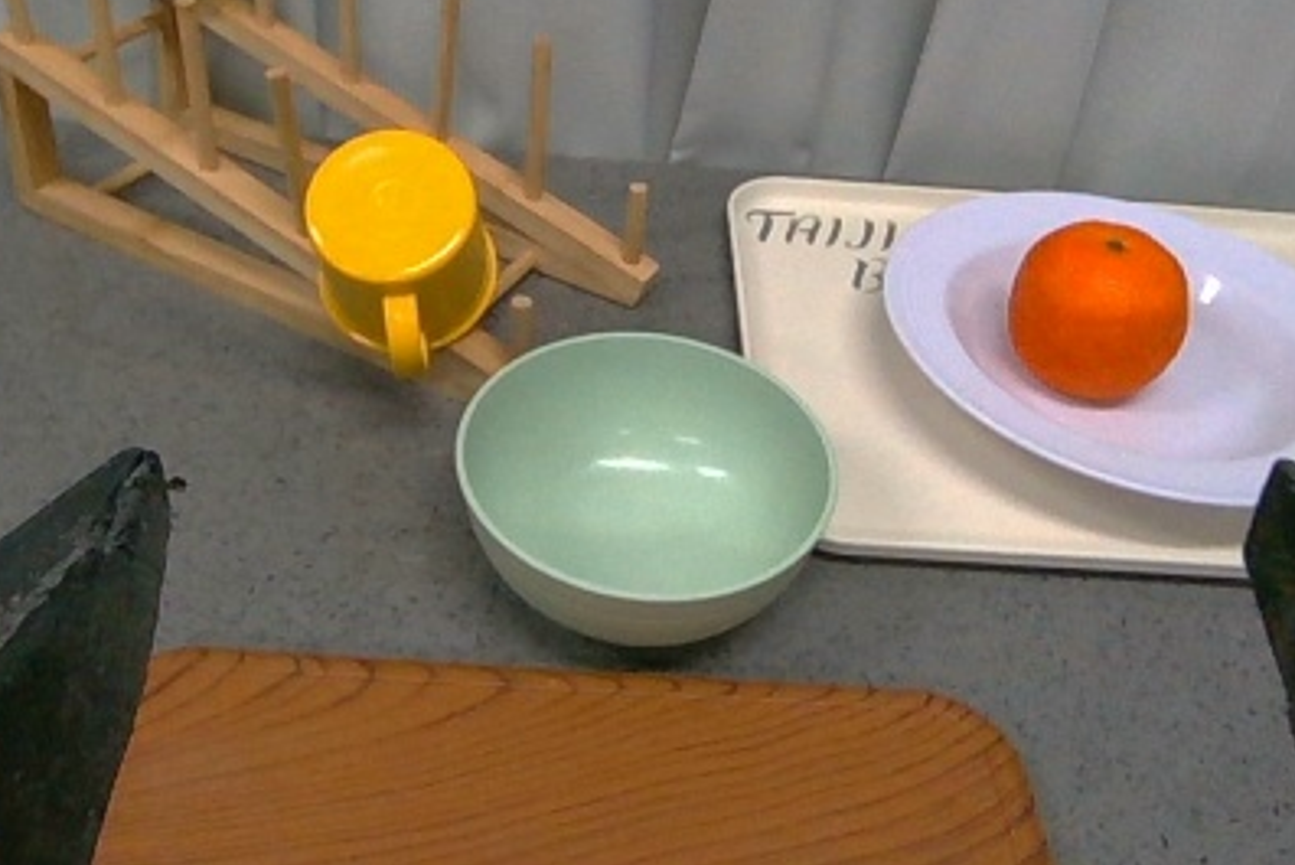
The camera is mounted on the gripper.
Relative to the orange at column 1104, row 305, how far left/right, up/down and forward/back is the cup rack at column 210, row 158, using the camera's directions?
Left: 0.391 metres, then up: 0.066 metres, then forward: 0.048 metres

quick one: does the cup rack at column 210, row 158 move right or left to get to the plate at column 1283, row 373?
Right

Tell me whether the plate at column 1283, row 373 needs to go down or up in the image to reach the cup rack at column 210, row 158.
Up

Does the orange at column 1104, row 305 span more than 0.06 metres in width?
Yep

